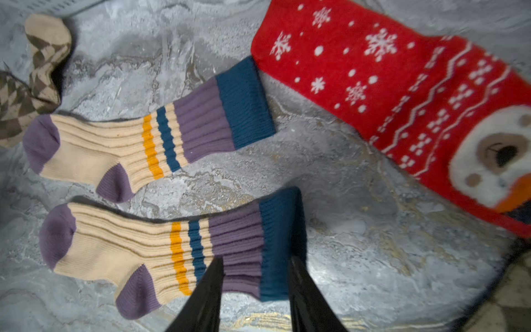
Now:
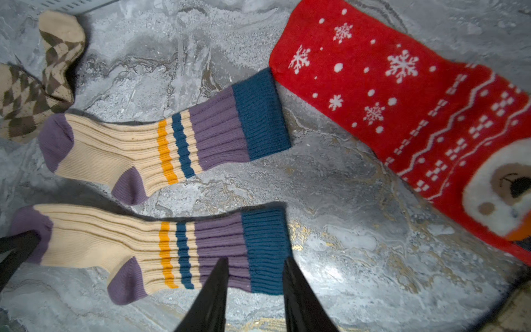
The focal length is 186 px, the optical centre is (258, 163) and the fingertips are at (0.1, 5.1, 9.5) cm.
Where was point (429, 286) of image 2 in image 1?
[422, 267]
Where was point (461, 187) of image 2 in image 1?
[447, 161]
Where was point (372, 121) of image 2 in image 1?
[355, 101]
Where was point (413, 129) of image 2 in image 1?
[394, 105]
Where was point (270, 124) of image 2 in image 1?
[253, 110]
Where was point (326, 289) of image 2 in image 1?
[318, 278]
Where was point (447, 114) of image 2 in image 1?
[427, 88]
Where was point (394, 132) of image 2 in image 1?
[376, 110]
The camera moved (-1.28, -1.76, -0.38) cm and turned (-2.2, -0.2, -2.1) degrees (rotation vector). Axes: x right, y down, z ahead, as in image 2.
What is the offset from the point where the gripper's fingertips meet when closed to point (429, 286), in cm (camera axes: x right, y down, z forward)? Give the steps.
In image 1: (422, 267)
Lens distortion: small, but non-square pixels can throw off triangulation
Depth by eye ≈ 14.3 cm
Right of the camera ≈ 13.2 cm
Down from the camera ≈ 8.8 cm
Offset = (right, down, depth) − fingertips = (13.2, 8.8, 14.3) − (0.1, 5.1, 9.5) = (13.1, 3.7, 4.8) cm
Between the fingers? no
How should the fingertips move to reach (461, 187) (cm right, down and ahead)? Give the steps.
In image 1: (447, 161)
Lens distortion: small
Without the rotation = (447, 161) rotated by (2.2, 0.2, 2.1) degrees = (448, 161)
Shift in y = 161 − 187 = -26 px
Pixels from centre = 161 − 163 = -2 px
Depth = (focal length × move down − pixels from centre × move ahead) ÷ shift = (186 × (-1.76) − (-2) × (-0.38)) ÷ (-26) = (-327.36 − 0.76) ÷ (-26) = -328.12 ÷ (-26) = 12.6 cm
Right of the camera = (x − centre x) × depth ÷ focal length = (461 − 258) × 12.6 ÷ 186 = 13.8 cm
Down from the camera = (y − centre y) × depth ÷ focal length = (187 − 163) × 12.6 ÷ 186 = 1.6 cm
Offset = (right, down, depth) − fingertips = (13.8, 1.6, 12.6) − (0.1, 5.1, 9.5) = (13.7, -3.5, 3.1) cm
Between the fingers? no
